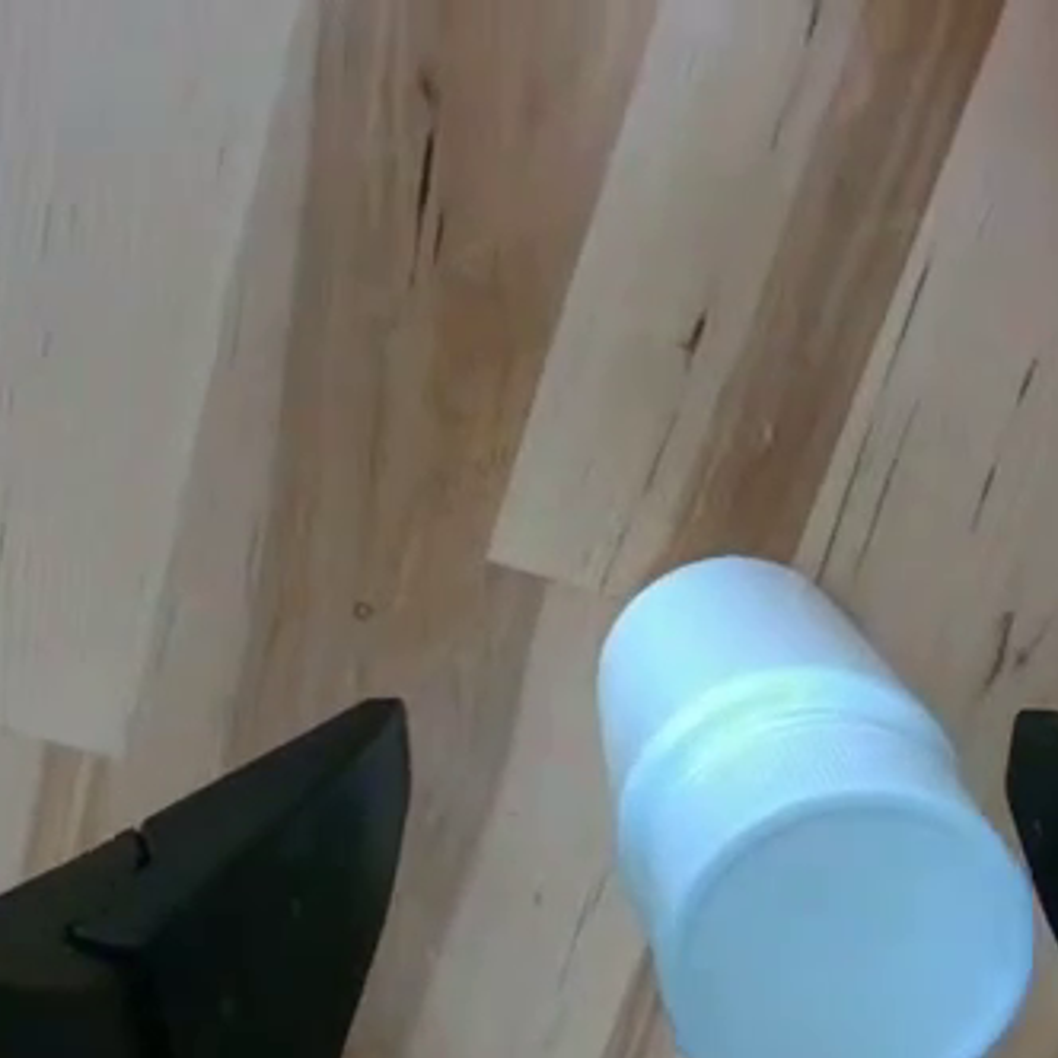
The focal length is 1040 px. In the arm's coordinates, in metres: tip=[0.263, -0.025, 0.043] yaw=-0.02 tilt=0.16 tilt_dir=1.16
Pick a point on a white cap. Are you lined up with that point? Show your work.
White cap: at (826, 881)
Spot straight below the gripper: (727, 762)
Error right in the image ≈ 0.005 m
Error up in the image ≈ -0.003 m
Image right, in the arm's axes = (cos(yaw), sin(yaw)) = (cos(-0.02), sin(-0.02)) = (1.000, -0.020)
Image up, in the arm's axes = (-sin(yaw), cos(yaw)) = (0.020, 1.000)
Move = error right * image right + error up * image up = 0.005 * (1.000, -0.020) + (-0.003) * (0.020, 1.000) = (0.005, -0.003) m
Target = tip + move = (0.263, -0.025) + (0.005, -0.003) = (0.268, -0.028) m
Distance to move = sqrt(0.005^2 + (-0.003)^2) = 0.006 m
Lined up (within 0.02 m)? 0.006 < 0.02, so yes
